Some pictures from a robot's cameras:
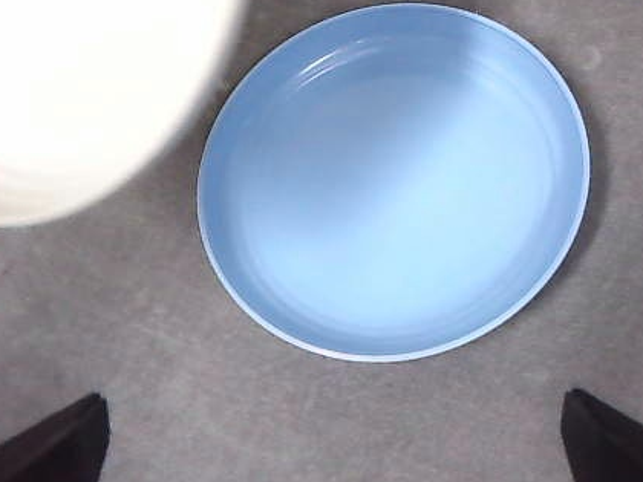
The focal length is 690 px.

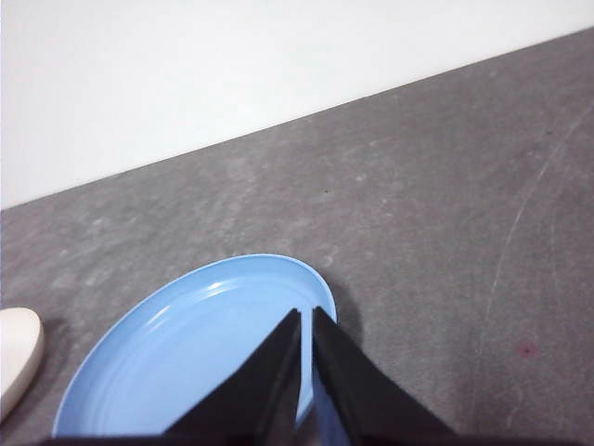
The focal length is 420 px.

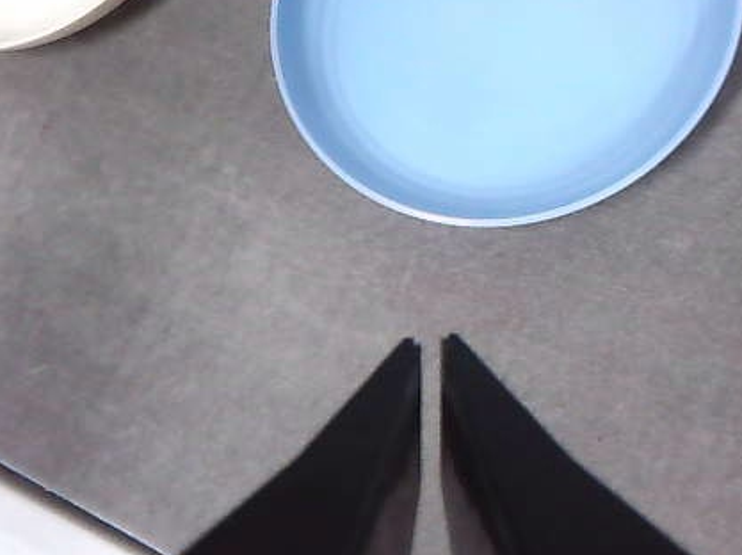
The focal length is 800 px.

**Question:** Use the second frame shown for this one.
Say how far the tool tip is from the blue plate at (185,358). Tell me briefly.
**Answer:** approx 22.2 centimeters

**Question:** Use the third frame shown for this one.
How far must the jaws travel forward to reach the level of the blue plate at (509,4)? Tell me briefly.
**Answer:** About 25.9 centimeters along the axis.

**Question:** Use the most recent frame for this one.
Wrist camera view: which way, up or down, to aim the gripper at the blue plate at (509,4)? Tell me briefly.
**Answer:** The answer is up.

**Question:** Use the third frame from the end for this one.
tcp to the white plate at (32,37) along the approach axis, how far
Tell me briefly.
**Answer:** The white plate at (32,37) is 21.2 centimeters ahead.

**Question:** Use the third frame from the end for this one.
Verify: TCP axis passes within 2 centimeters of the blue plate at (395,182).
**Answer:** no

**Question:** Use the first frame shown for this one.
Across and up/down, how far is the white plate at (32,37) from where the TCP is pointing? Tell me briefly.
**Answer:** About 13.3 centimeters to the left and 4.9 centimeters up.

